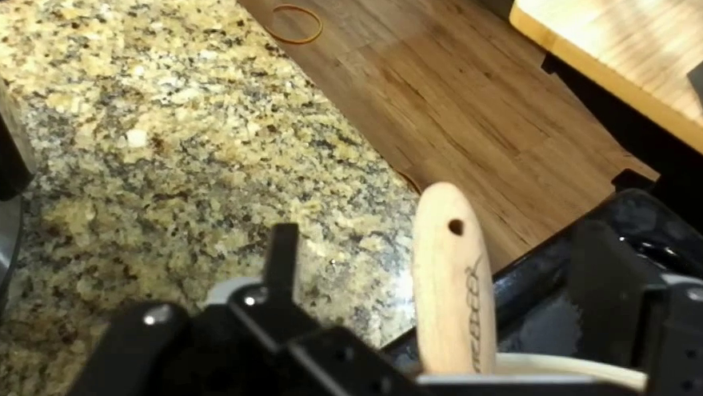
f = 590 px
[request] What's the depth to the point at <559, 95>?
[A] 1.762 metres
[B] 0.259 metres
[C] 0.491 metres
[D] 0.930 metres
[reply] A
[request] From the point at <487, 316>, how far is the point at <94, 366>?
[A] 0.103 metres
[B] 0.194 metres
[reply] A
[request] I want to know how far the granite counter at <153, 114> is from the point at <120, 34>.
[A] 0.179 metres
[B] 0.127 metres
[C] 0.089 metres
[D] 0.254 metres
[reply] C
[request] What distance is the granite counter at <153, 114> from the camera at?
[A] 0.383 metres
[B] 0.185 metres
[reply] A
